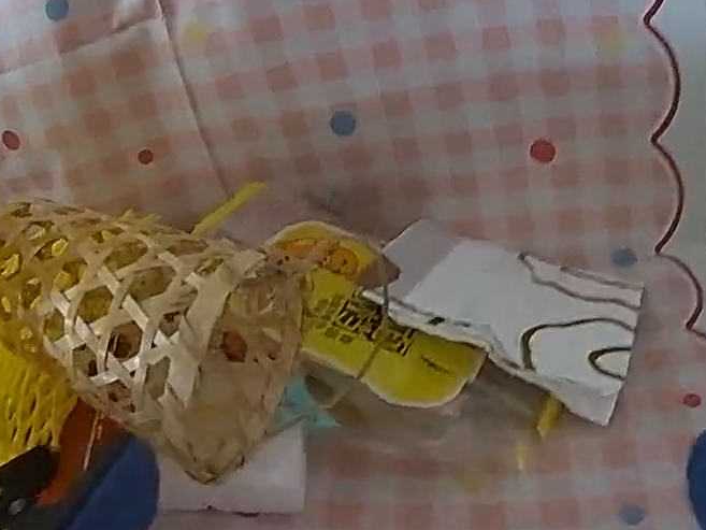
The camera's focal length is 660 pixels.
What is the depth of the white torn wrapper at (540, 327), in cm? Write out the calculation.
True size ≈ 11.7 cm
Edge pixels: (395, 279), (629, 357)
Size in pixels = √((629 - 395)² + (357 - 279)²) = 247 px
Depth = focal length × true size / size in pixels = 660 × 11.7 / 247 = 31.3 cm
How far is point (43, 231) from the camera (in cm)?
22.6
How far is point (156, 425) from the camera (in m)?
0.198
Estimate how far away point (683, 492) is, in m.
0.253
